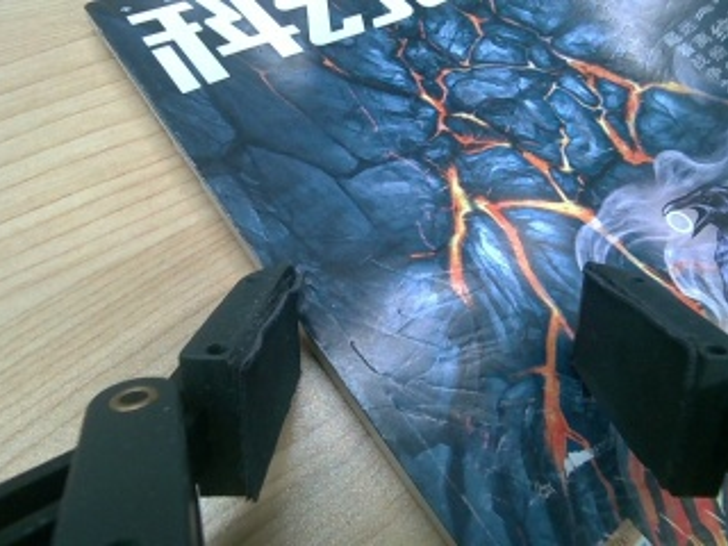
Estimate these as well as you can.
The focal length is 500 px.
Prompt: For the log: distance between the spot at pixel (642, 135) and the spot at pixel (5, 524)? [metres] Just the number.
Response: 0.164

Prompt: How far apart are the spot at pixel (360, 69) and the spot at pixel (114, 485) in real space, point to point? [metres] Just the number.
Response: 0.130

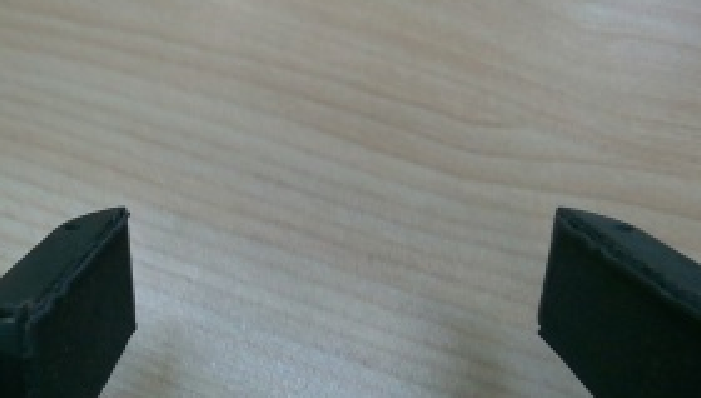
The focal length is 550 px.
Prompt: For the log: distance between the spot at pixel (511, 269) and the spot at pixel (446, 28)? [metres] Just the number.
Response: 0.080

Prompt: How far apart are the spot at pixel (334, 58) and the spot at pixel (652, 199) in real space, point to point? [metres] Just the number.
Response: 0.092

